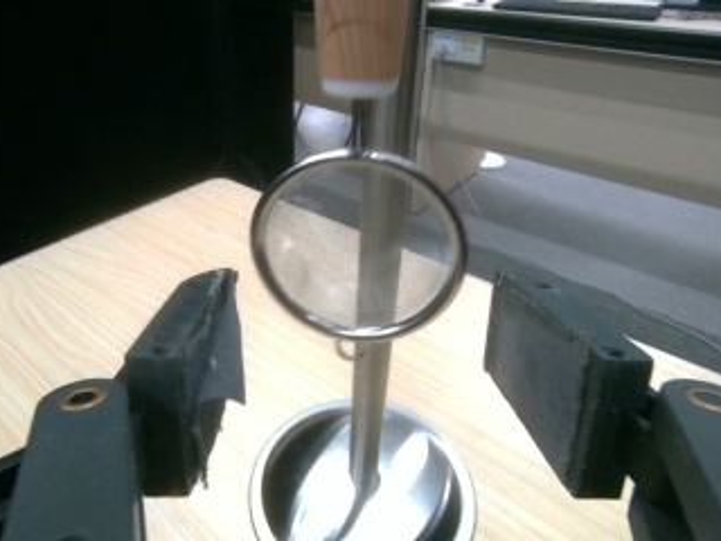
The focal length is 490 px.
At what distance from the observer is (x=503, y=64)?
154.7 centimetres

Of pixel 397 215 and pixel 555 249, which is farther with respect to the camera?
pixel 555 249

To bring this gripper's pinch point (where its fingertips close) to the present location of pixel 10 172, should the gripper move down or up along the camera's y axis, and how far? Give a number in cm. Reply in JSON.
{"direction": "up", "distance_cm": 20.3}

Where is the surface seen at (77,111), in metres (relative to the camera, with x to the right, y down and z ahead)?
(-0.607, -0.342, 0.997)

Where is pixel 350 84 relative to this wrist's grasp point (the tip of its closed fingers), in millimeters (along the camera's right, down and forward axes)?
(-1, -51, 5)

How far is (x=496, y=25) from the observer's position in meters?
1.074

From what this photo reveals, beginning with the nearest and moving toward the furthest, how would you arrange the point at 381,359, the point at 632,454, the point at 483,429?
the point at 632,454 < the point at 381,359 < the point at 483,429

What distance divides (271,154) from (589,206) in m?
1.375

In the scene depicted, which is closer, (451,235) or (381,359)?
(451,235)

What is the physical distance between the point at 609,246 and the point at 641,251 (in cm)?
10.4

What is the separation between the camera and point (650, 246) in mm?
1899

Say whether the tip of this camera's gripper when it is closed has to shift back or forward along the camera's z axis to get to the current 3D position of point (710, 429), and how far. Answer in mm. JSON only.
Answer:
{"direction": "back", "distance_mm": 49}

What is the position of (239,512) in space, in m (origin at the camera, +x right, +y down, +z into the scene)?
(-0.077, 0.155, 0.306)

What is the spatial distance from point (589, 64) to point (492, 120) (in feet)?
1.045

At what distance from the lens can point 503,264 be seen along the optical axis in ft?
5.806

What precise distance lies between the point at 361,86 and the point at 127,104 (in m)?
1.174

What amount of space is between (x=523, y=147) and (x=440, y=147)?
1.104 feet

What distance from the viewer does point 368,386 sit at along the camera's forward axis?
10.20 inches

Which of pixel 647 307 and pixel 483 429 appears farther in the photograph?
pixel 647 307

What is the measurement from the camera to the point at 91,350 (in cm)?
41.1

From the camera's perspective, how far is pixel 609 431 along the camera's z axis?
0.076 metres

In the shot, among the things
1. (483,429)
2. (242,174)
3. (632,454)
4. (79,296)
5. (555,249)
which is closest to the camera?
(632,454)

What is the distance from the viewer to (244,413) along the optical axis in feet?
1.208

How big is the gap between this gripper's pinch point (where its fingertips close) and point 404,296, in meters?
0.053

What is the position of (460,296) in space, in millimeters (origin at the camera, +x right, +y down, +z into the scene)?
(98, 26, 498)

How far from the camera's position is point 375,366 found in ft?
0.824

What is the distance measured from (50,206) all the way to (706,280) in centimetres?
197.7
